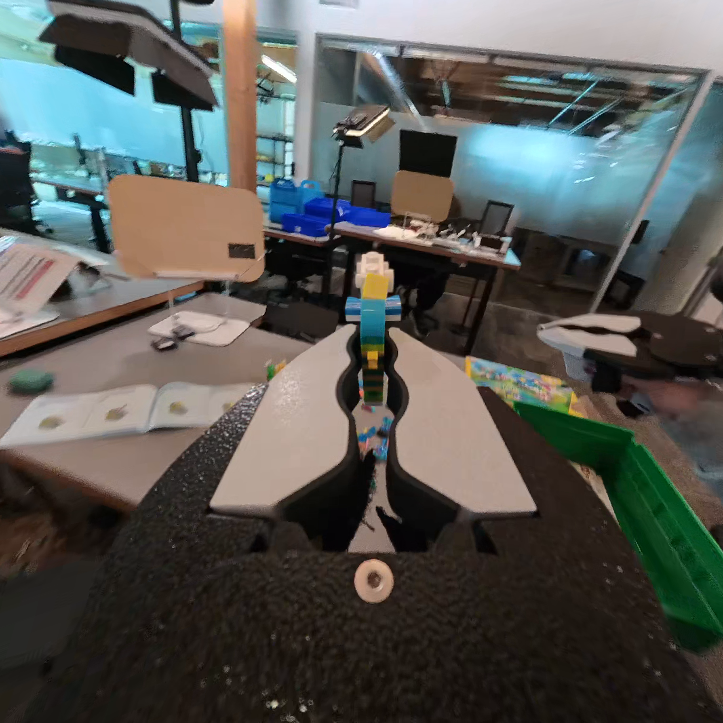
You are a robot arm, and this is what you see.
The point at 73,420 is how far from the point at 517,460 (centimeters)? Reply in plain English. Taking depth into account, the point at 517,460 and the point at 73,420 are 75.0 cm apart.
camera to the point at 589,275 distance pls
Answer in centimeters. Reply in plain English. The estimated depth of the point at 589,275 from the camera is 373.0 cm.
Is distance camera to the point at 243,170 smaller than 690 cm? Yes
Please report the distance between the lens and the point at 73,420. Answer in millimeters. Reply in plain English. In camera coordinates, the point at 73,420 has a depth of 587 mm.
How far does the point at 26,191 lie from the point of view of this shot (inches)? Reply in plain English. The point at 26,191 appears at a camera distance of 98.1 in.
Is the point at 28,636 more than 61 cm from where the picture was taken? No
